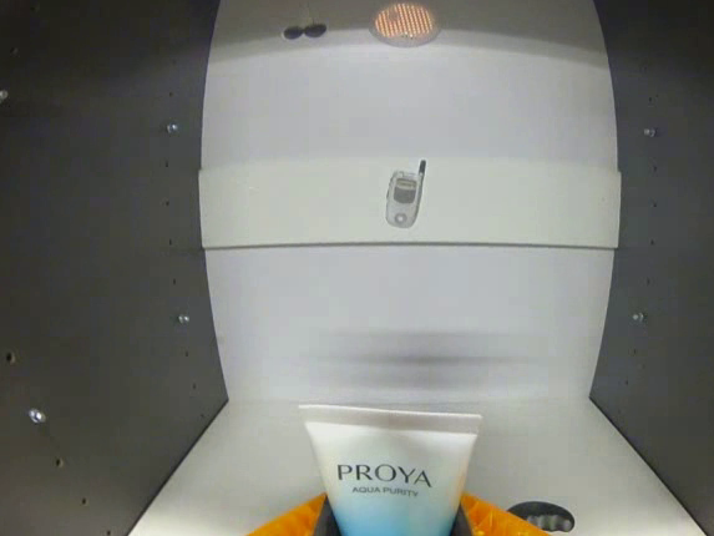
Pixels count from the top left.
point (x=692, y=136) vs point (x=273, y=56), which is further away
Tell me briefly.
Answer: Point (x=273, y=56) is further away.
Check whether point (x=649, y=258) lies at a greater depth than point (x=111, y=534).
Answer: yes
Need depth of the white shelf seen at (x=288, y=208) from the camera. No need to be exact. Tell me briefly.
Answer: It's roughly 326 mm from the lens.
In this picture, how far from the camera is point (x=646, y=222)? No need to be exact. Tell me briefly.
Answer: About 250 mm.
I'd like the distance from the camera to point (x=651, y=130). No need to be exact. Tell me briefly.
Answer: I'd estimate 231 mm.
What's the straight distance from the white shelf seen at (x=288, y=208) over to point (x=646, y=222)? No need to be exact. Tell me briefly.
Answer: Approximately 279 mm.
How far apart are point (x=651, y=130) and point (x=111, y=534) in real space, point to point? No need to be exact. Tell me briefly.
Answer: I get 476 mm.
